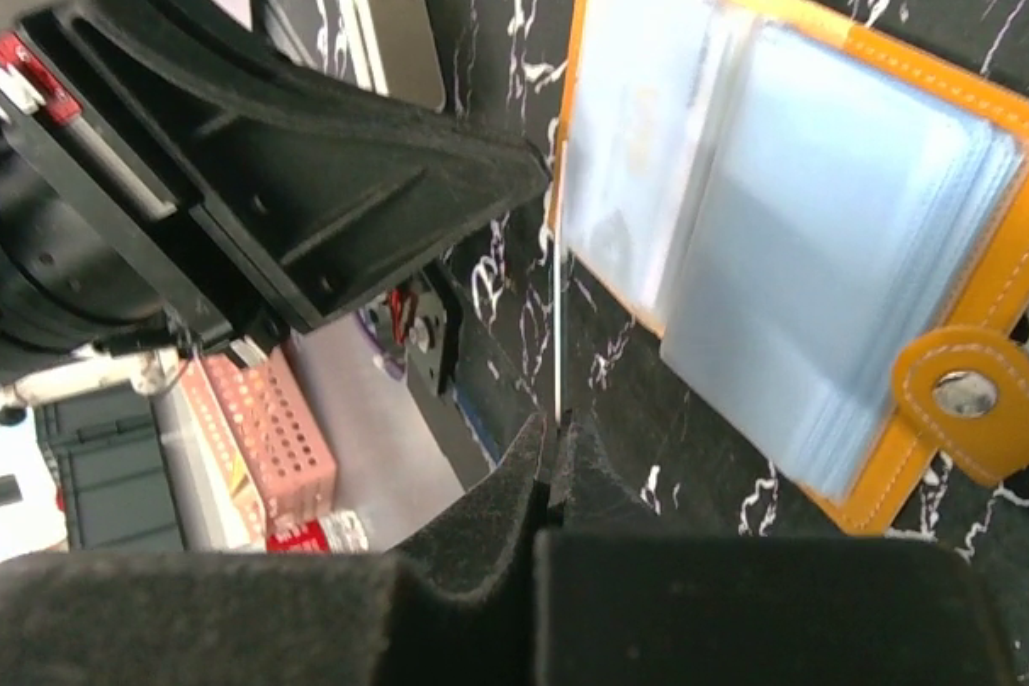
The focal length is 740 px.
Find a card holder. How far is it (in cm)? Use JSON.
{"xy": [848, 204], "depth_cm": 15.3}
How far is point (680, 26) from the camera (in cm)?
18.5
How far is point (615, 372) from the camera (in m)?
0.264
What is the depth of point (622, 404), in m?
0.264
